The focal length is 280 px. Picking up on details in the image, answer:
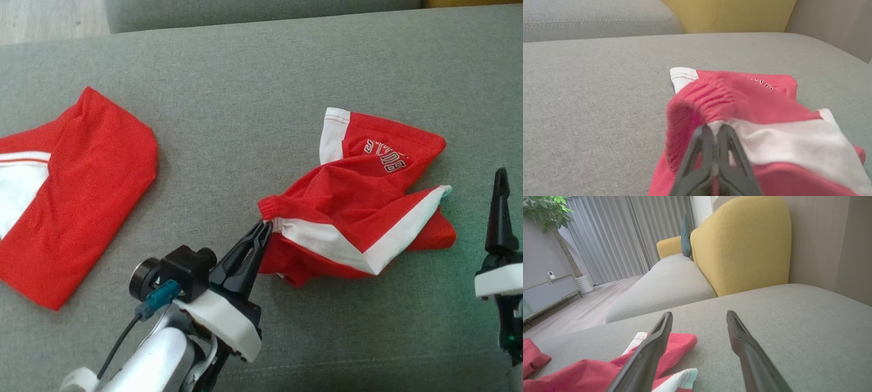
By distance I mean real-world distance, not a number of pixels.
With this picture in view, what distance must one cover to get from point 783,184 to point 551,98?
23.9cm

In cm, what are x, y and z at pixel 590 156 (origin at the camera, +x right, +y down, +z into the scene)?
(-8.4, 4.6, 22.1)

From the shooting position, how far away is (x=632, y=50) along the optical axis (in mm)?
396

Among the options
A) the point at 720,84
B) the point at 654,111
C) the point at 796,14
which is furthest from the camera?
the point at 796,14

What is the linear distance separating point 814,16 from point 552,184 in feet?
2.588

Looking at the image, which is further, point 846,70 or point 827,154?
point 846,70

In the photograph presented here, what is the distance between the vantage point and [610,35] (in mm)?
591

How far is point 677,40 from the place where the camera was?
46.0 centimetres

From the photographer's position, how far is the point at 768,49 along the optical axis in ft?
1.676

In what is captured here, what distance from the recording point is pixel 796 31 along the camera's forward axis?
84.1 centimetres

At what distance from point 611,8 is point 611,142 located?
0.447 metres

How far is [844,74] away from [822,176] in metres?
0.439

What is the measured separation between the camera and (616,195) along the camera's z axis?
0.654 ft

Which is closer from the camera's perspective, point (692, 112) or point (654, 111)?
point (692, 112)

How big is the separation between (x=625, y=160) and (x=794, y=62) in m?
0.351

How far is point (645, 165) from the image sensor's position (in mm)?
225

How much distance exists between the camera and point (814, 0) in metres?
0.779

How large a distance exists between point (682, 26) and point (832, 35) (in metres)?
0.409

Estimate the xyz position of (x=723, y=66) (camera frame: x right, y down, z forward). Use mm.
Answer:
(37, -45, 395)

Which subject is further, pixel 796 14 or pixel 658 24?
pixel 796 14

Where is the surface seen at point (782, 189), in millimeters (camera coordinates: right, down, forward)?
(33, 36, 107)

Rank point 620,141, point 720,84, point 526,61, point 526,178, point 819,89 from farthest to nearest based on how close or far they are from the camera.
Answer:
point 819,89, point 526,61, point 620,141, point 526,178, point 720,84

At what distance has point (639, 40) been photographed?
0.439m
